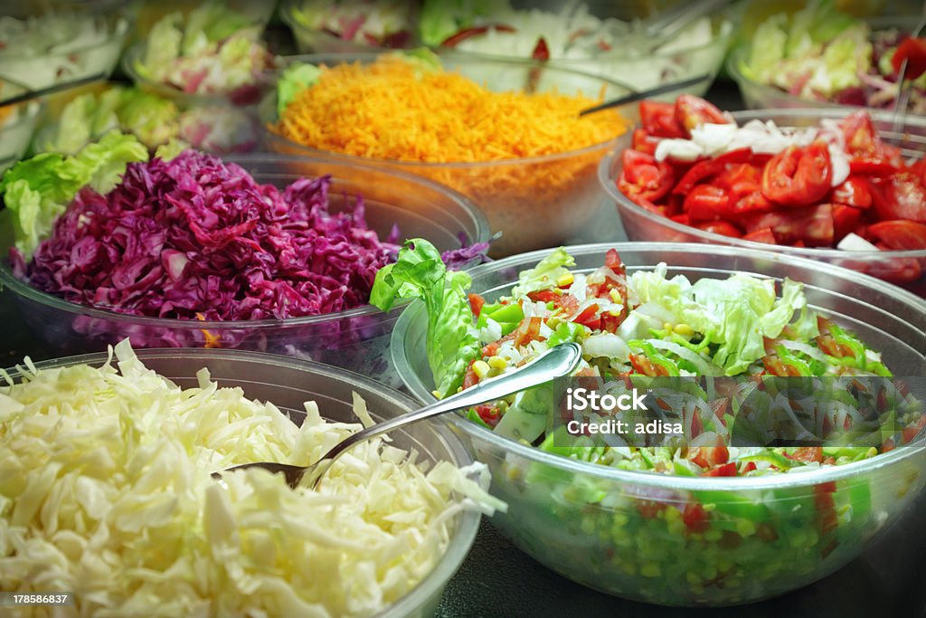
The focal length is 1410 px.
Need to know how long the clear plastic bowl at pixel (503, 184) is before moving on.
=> 24 cm
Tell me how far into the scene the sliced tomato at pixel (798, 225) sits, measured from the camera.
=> 91 cm
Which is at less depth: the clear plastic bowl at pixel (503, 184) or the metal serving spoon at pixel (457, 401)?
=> The metal serving spoon
